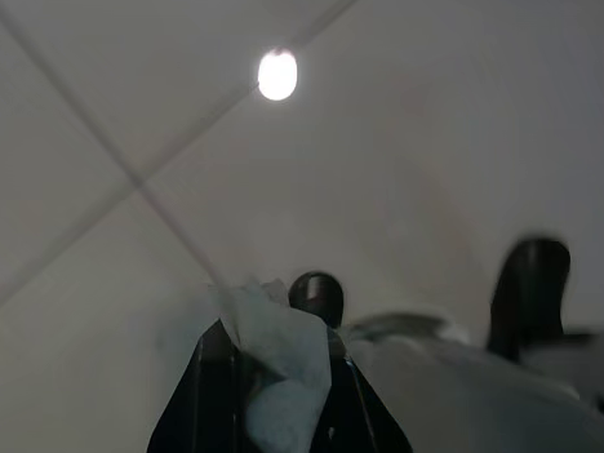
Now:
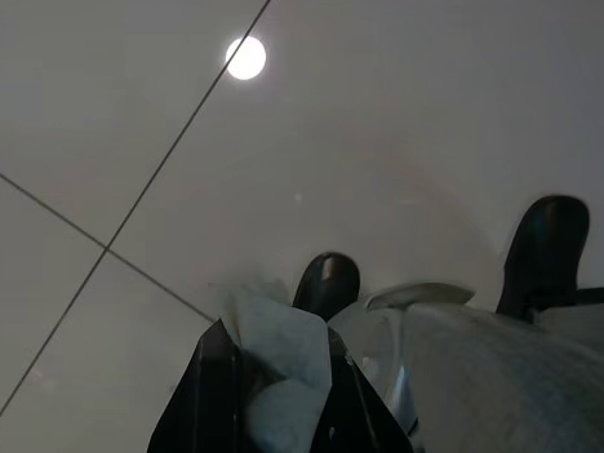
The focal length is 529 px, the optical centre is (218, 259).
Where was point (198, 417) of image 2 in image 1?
on the gripper
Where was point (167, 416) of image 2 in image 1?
on the gripper
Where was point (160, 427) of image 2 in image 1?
on the gripper
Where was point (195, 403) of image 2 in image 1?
on the gripper
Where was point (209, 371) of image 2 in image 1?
on the gripper
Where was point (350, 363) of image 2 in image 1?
on the gripper
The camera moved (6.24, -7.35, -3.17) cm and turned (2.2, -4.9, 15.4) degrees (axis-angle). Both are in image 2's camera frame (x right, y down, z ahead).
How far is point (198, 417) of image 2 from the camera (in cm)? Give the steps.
Same point in image 1: it moves with the camera, so can't triangulate
Depth by eye ≈ 7.3 cm
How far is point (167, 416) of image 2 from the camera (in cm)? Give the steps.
Same point in image 1: it moves with the camera, so can't triangulate
Depth by eye ≈ 7.6 cm
